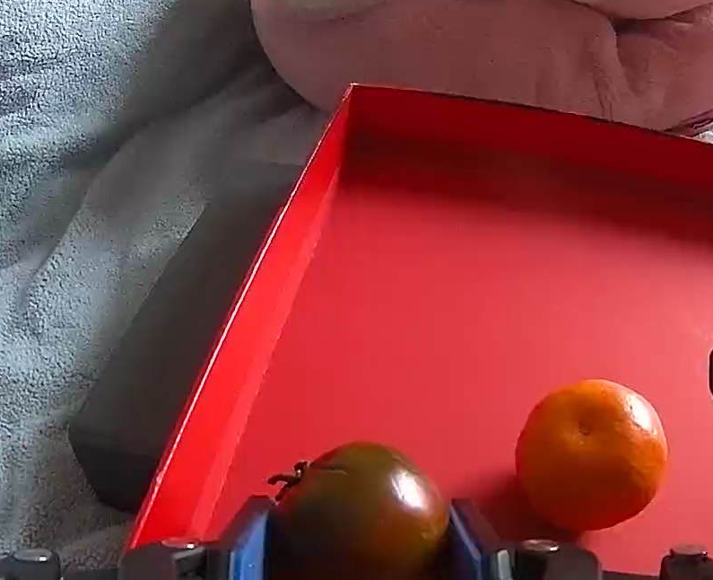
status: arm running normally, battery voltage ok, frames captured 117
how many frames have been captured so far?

117 frames

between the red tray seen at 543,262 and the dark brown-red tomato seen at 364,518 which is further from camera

The red tray.

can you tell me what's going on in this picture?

a gripper is around a dark tomato next to a mandarin in a red box, with soft grey and pink fabric behind it.

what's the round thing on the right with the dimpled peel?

a mandarin

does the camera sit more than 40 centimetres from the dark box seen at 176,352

No.

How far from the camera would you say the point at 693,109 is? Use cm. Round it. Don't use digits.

Thirty-nine centimetres.

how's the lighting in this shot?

fairly bright, with some glare and soft shadows

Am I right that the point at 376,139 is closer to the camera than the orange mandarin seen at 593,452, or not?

No.

